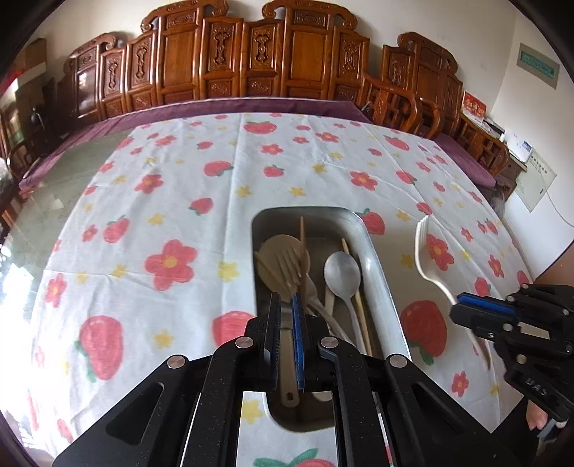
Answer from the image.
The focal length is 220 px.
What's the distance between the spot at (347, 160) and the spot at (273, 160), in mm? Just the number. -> 152
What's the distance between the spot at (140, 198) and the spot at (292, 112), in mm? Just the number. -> 782
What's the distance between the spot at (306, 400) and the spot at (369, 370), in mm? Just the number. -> 134
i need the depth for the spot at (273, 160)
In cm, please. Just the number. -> 38.7
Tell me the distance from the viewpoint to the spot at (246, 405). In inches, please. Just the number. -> 6.3
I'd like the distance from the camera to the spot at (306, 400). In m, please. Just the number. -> 0.164
